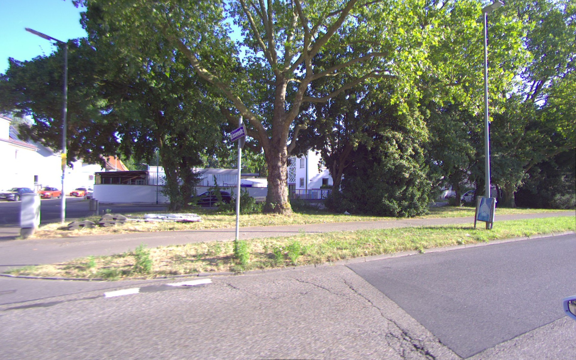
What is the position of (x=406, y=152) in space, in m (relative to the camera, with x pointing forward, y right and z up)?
(16.44, 6.45, 1.57)

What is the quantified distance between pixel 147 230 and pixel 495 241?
1124 cm

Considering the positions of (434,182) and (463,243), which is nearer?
(463,243)

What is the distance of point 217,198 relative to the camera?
17098 millimetres

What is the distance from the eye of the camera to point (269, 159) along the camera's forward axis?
1548 centimetres

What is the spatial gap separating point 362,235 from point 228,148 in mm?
13018

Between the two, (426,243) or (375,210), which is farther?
(375,210)

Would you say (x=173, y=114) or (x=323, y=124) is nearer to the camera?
(x=173, y=114)

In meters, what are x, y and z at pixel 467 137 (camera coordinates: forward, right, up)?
(25.57, 15.35, 3.68)

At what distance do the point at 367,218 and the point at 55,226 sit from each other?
12899 mm

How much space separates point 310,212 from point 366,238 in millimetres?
8585

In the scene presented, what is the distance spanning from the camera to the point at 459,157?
819 inches

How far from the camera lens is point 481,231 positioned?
10073 mm

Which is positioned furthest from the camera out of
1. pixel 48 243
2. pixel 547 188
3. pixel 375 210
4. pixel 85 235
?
pixel 547 188

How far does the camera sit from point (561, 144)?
2933 centimetres

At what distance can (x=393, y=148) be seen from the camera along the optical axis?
17.3 m

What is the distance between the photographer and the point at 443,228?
10341mm

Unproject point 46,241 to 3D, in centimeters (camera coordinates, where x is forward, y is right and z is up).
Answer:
(819, -675, -158)

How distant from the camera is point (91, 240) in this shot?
325 inches

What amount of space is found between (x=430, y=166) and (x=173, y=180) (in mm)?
16336

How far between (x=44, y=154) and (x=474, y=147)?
59130 mm

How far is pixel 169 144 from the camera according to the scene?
1603 cm

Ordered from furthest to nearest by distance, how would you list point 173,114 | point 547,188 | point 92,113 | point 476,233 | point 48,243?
1. point 547,188
2. point 173,114
3. point 92,113
4. point 476,233
5. point 48,243
